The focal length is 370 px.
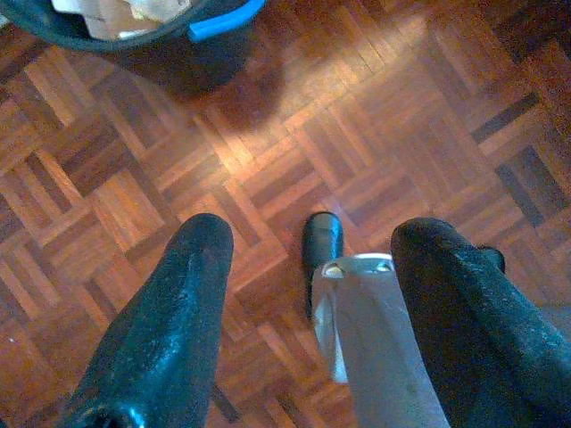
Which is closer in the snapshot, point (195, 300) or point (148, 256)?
point (195, 300)

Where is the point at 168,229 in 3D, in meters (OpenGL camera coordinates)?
(-0.224, -0.027, -0.678)

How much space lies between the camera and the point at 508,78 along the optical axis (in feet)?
2.031

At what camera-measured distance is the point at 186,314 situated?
0.062m

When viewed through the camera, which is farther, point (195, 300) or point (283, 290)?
point (283, 290)

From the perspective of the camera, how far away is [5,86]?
2.224 feet

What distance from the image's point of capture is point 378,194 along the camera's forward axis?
64.9 centimetres

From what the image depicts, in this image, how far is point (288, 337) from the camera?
67.4 cm

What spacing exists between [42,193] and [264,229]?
436 millimetres

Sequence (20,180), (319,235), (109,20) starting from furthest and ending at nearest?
1. (20,180)
2. (319,235)
3. (109,20)

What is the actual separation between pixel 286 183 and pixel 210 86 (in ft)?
0.689

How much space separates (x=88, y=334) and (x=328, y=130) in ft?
1.983

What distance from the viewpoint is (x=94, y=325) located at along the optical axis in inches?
27.61

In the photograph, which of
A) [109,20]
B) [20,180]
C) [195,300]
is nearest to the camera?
[195,300]

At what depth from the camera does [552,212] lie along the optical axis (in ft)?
2.090

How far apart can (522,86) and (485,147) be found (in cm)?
11.9

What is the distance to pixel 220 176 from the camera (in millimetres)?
664

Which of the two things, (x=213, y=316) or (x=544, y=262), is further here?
(x=544, y=262)

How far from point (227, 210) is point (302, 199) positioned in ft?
0.453

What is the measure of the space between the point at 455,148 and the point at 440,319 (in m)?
0.636

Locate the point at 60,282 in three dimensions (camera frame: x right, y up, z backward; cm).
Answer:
(-44.2, -13.0, -70.1)

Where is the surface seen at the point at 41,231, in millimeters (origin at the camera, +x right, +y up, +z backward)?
(-477, -31, -698)

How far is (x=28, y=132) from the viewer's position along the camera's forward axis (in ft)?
2.244
